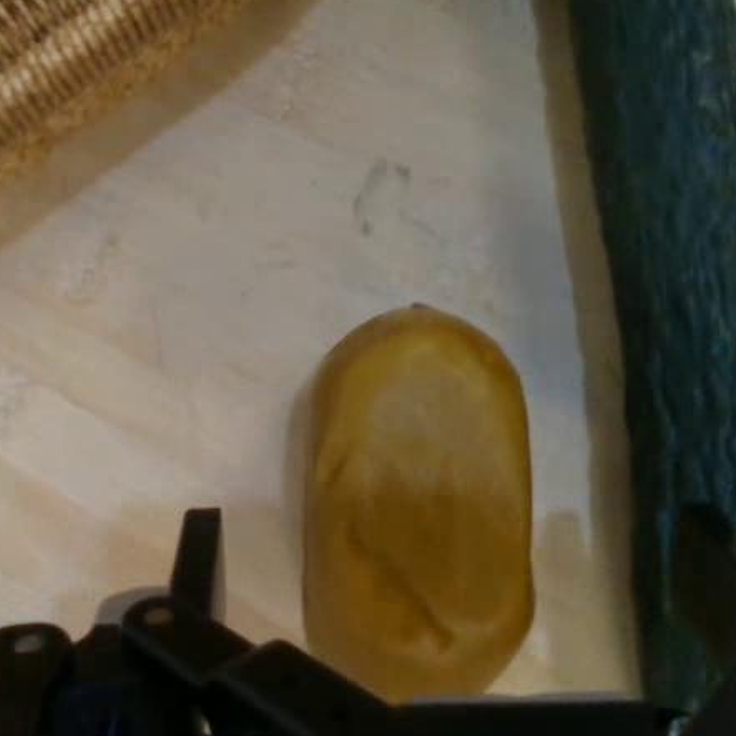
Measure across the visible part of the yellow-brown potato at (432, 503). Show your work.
True span ≈ 5.4 cm
Endpoints: (306, 503), (530, 503)
Span in the image = 530 − 306 = 224 px
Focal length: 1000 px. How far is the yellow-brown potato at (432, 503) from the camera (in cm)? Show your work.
Depth = focal length × true span / span in the image = 1000 × 5.4 / 224 = 24.1 cm
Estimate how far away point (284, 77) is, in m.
0.296
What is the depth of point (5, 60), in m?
0.300
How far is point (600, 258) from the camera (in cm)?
27.2
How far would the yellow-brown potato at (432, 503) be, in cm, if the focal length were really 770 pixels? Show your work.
Depth = focal length × true span / span in the image = 770 × 5.4 / 224 = 18.6 cm
